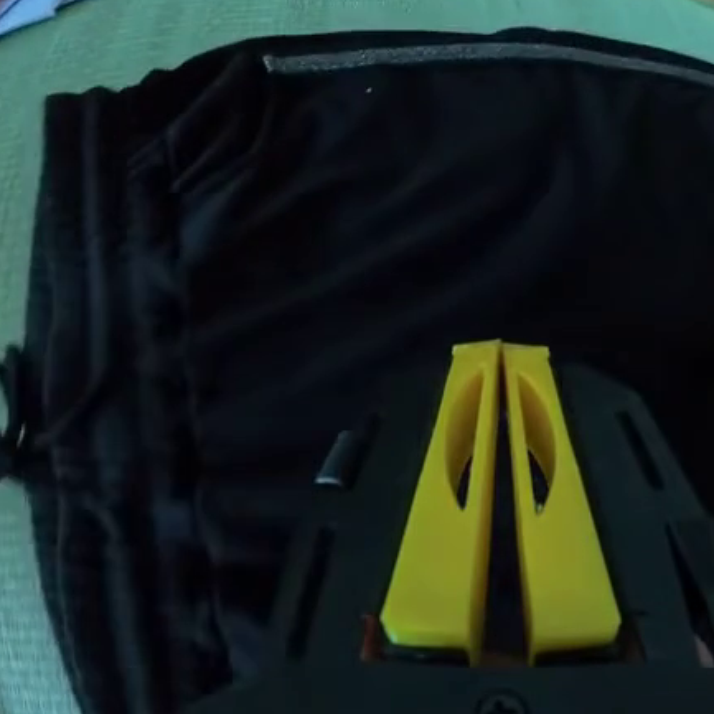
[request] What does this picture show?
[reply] A black gripper with yellow fingers is held over a dark garment with a drawstring waist, laid out on a pale green woven surface.
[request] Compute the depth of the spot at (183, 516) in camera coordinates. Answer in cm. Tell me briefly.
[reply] 21 cm.
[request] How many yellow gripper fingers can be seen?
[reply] Two
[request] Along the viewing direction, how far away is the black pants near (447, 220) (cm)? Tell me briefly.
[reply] About 25 cm.
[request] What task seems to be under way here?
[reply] Probably handling or folding clothing
